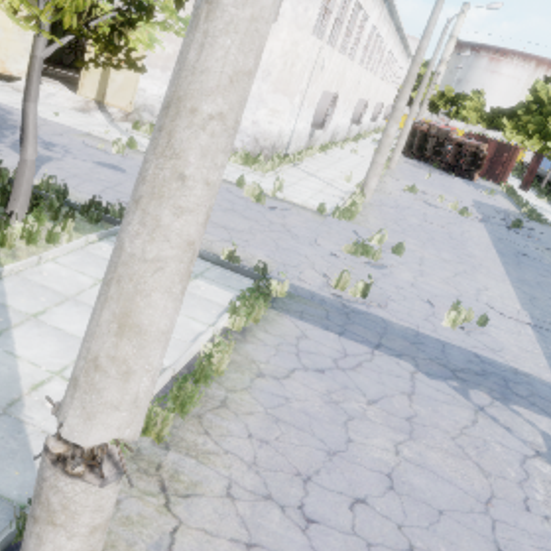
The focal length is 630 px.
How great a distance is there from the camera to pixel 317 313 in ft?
38.5

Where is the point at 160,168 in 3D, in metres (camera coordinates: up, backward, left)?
(0.55, -3.23, 0.61)

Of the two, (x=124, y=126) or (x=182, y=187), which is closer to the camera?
(x=182, y=187)

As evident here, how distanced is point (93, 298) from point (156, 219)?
631cm

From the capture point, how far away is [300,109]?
2984 centimetres

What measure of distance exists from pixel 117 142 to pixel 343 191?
406 inches

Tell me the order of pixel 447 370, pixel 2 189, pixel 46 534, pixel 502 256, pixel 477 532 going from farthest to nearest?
pixel 502 256
pixel 2 189
pixel 447 370
pixel 477 532
pixel 46 534

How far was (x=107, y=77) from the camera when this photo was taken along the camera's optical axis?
27378 mm

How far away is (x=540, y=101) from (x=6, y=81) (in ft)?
216

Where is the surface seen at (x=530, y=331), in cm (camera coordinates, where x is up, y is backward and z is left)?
(-128, -1515, -549)

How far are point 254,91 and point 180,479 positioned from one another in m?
22.4

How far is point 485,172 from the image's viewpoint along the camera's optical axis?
56.0 m

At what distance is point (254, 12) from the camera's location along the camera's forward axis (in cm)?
316

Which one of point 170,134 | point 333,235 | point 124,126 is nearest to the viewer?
point 170,134

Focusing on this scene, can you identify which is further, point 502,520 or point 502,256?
point 502,256

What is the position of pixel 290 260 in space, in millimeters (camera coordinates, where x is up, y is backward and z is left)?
(316, -14489, -228)

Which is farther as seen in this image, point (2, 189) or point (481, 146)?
point (481, 146)

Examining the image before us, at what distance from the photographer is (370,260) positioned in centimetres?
1686

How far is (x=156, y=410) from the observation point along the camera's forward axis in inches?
249

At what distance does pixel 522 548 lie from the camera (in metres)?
6.96

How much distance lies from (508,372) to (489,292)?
5.83 metres

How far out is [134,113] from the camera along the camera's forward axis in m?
27.5

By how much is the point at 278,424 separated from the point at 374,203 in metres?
19.5
